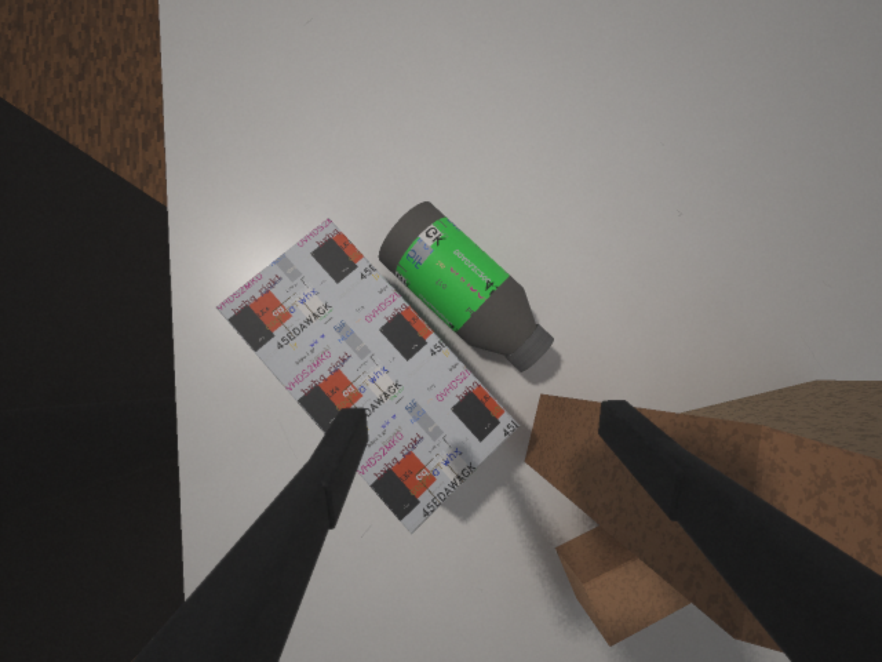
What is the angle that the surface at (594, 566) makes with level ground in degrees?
approx. 90 deg
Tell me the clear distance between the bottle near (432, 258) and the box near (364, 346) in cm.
approx. 1 cm
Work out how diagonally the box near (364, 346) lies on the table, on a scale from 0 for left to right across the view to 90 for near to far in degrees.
approx. 47 deg
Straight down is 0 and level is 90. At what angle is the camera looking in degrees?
approx. 9 deg
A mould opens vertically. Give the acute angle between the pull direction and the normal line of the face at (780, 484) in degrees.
approx. 0 deg
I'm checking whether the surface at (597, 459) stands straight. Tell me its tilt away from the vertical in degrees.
approx. 0 deg
